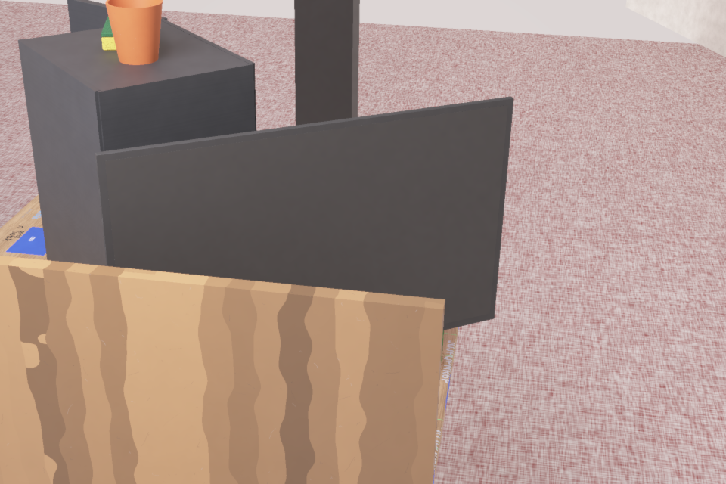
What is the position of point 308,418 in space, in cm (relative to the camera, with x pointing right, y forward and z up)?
(-5.9, 112.2, -19.3)

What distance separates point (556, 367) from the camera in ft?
9.276

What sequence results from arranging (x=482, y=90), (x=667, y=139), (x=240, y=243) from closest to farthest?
(x=240, y=243) < (x=667, y=139) < (x=482, y=90)

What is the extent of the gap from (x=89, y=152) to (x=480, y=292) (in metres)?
0.582

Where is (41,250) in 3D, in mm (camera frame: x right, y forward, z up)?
(-597, 1903, -16)

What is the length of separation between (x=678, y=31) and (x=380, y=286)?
16.941 feet

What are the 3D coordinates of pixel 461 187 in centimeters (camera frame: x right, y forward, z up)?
(13.4, 139.6, 7.4)

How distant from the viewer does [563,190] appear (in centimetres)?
393.5

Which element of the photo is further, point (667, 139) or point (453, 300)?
point (667, 139)

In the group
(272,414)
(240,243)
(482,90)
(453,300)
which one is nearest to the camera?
(272,414)

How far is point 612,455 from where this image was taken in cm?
248.7

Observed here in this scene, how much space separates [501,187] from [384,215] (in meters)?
0.180

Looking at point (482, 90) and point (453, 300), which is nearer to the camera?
point (453, 300)

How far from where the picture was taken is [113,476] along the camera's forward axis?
1206mm

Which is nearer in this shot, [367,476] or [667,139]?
[367,476]

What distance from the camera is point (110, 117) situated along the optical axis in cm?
130.3

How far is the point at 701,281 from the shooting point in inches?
129.66

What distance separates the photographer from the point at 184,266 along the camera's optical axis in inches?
49.84

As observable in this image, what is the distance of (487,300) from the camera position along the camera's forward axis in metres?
1.502

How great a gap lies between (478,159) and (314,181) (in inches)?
9.40

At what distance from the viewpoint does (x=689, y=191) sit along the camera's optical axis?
3.946 meters

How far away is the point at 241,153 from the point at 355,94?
8.206ft
